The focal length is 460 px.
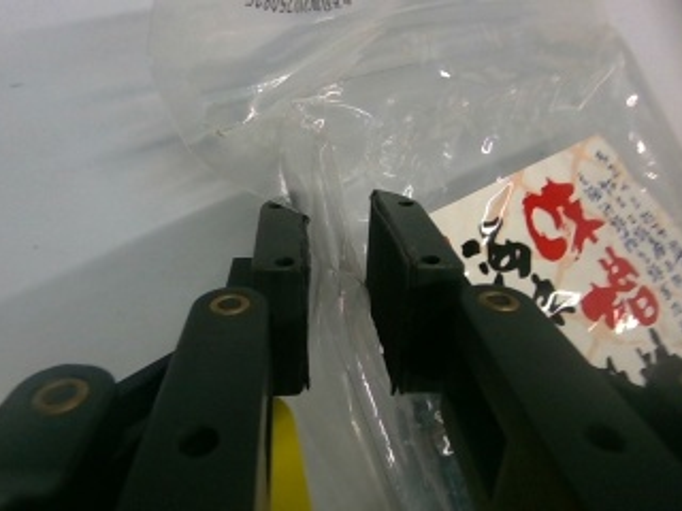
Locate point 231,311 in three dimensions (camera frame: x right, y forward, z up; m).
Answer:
(-0.016, 0.068, -0.008)

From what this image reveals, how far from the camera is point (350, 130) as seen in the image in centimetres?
12.2

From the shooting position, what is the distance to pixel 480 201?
0.111 m

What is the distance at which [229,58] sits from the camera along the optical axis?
116 millimetres

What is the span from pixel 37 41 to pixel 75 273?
52 millimetres

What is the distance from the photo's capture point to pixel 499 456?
6.3cm

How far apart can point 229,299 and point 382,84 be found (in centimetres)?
8.9

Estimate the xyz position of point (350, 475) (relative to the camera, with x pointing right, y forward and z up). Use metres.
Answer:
(0.002, 0.100, -0.048)

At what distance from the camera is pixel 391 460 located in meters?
0.101

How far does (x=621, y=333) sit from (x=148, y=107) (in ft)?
0.422

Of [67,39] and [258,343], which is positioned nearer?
[258,343]

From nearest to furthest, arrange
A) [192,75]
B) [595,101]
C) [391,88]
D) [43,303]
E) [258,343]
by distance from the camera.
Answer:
[258,343], [43,303], [192,75], [391,88], [595,101]

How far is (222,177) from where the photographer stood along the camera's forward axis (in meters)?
0.109

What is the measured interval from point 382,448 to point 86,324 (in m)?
0.068

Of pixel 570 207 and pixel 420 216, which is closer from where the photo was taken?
pixel 420 216

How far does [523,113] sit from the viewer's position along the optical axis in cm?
16.6

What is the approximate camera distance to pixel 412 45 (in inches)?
5.69

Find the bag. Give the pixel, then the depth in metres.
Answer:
[495,137], 0.154 metres
